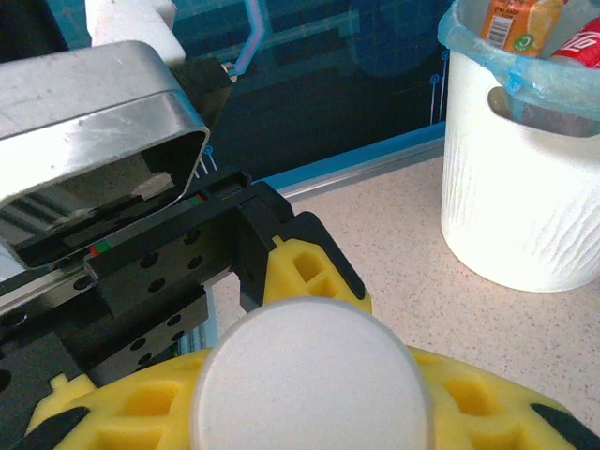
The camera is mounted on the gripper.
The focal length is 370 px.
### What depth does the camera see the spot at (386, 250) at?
0.542 meters.

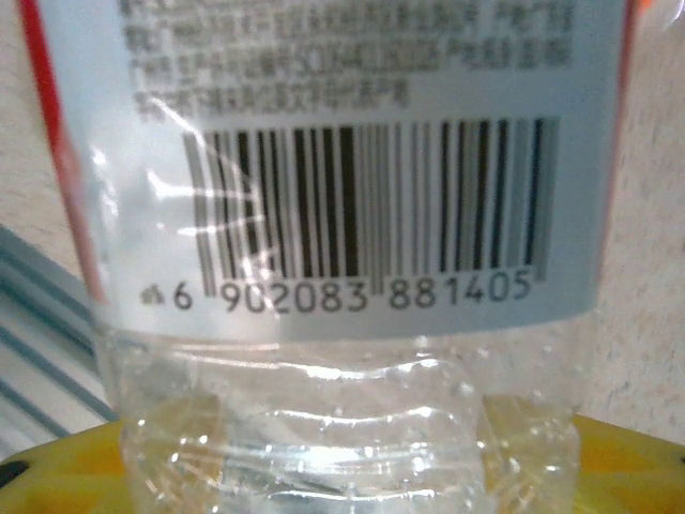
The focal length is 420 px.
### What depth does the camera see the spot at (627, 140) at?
0.173 meters.

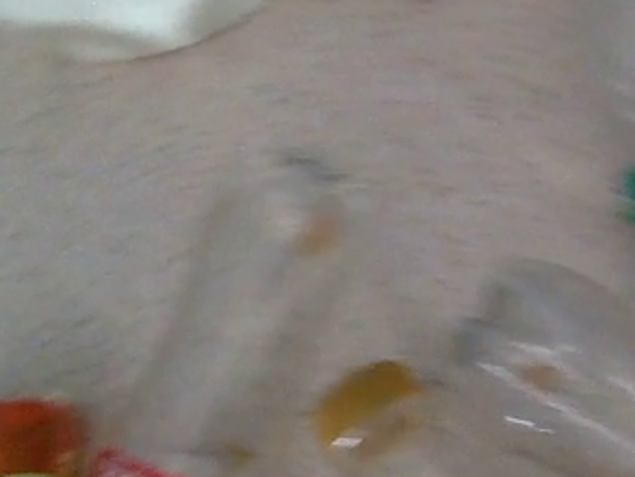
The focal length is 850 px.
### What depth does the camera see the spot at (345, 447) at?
0.286 meters.

